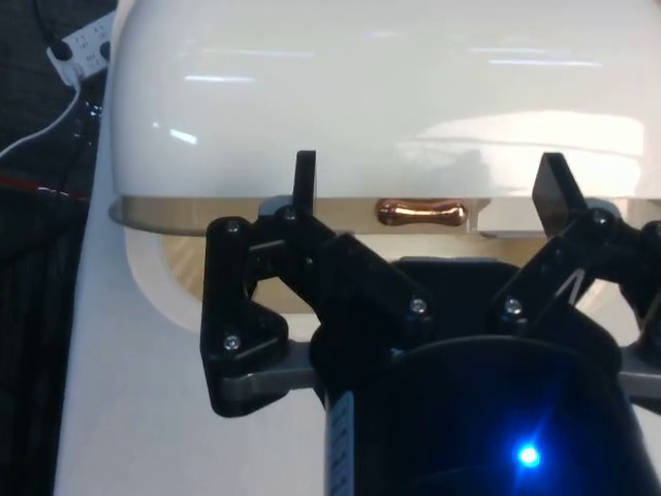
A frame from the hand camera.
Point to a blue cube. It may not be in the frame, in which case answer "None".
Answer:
None
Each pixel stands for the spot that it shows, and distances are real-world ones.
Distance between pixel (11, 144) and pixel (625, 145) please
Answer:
About 131.1 centimeters.
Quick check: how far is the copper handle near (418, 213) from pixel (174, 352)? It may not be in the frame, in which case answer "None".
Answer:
Around 37.2 centimeters.
